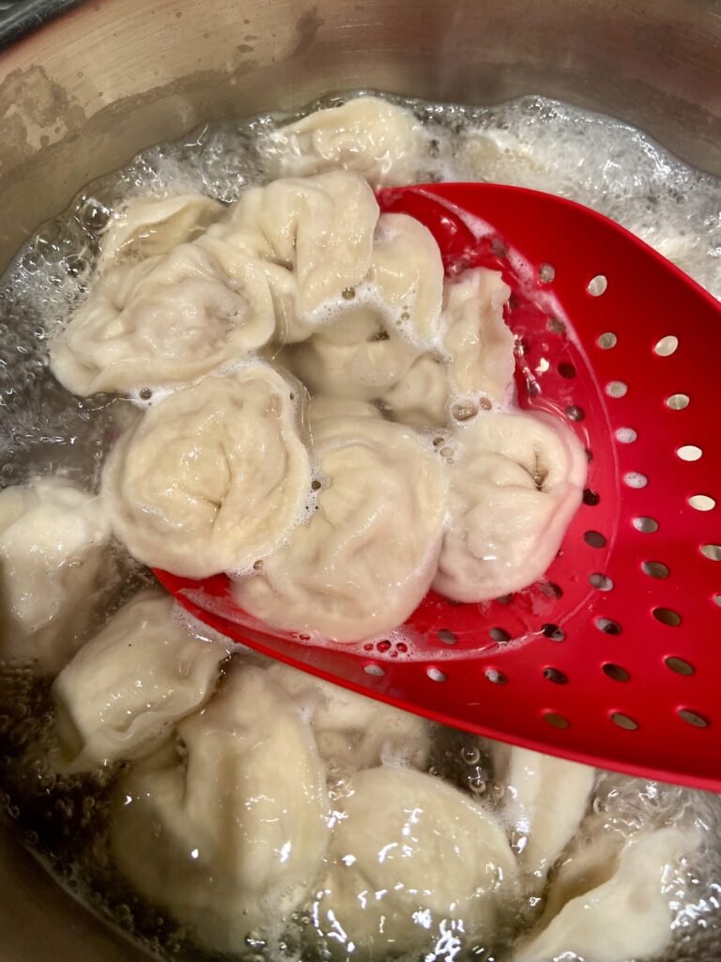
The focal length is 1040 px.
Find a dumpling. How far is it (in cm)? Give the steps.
Location: (229, 814)
Edges: (200, 942), (264, 671)
Size in the image = √((264 - 200)² + (942 - 671)²) = 278 px
Real size ≈ 5.2 cm
Distance from the camera = focal length · real size / size in the image = 1040 · 5.2 / 278 = 19.5 cm
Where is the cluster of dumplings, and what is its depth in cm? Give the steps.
Location: (316, 395)
Edges: (166, 198), (478, 598)
Size in the image = √((478 - 166)² + (598 - 198)²) = 507 px
Real size ≈ 10.1 cm
Distance from the camera = focal length · real size / size in the image = 1040 · 10.1 / 507 = 20.7 cm
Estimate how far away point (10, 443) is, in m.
0.21
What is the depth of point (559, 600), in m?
0.20
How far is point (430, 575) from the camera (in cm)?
20.0
